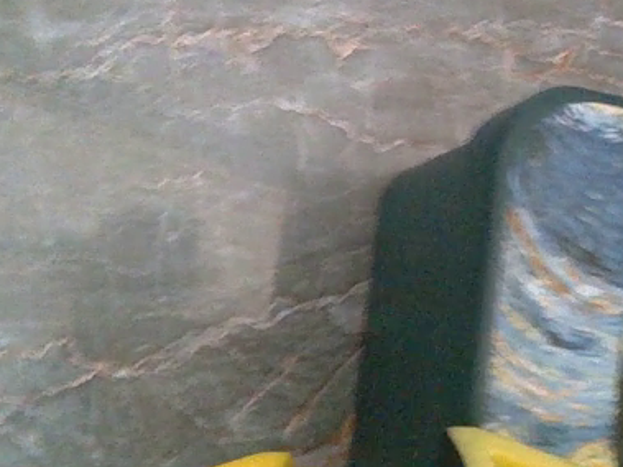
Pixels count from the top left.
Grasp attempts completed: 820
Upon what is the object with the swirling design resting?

The object with the swirling design is resting on a grey, veined surface.

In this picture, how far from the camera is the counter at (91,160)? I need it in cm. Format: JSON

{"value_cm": 15.2}

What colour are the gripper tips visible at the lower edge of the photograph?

Yellow

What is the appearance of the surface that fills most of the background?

Grey and stone-like, with pale and rust-coloured veins

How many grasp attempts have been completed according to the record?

According to the record, 820 grasp attempts have been completed.

